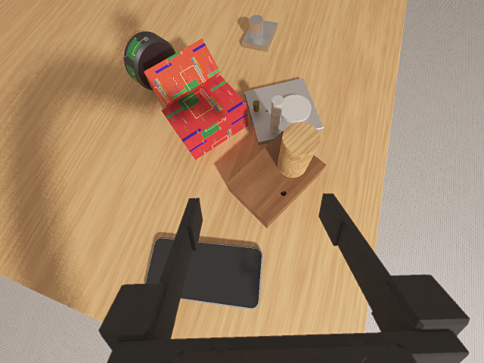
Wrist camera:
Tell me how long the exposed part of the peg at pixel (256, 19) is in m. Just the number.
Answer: 0.028
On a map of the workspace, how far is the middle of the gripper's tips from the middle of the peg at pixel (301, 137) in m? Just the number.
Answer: 0.101
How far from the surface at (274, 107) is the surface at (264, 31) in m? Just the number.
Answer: 0.237
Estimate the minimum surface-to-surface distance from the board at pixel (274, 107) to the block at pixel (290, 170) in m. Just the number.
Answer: 0.005
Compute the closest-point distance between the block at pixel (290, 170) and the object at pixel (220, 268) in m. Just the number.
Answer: 0.029
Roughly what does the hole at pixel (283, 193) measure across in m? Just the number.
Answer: 0.008
